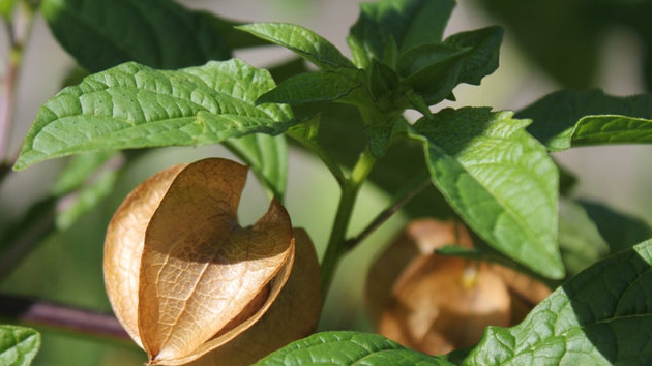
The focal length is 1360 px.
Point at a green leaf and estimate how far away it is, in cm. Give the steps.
Position in the image: (154, 110)
Endpoints: (32, 126), (285, 105)
Size in the image = sqrt((285 - 32)**2 + (126 - 105)**2) = 254 px
Real size ~ 3.1 cm
Distance from the camera = focal length * real size / size in the image = 1360 * 3.1 / 254 = 16.6 cm
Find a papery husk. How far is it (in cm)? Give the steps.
Position in the image: (195, 261)
Endpoints: (147, 362), (238, 163)
Size in the image = sqrt((238 - 147)**2 + (362 - 163)**2) = 219 px
Real size ~ 2.9 cm
Distance from the camera = focal length * real size / size in the image = 1360 * 2.9 / 219 = 18.0 cm
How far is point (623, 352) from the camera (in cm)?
17.2
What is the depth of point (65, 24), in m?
0.23
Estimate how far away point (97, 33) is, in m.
0.23
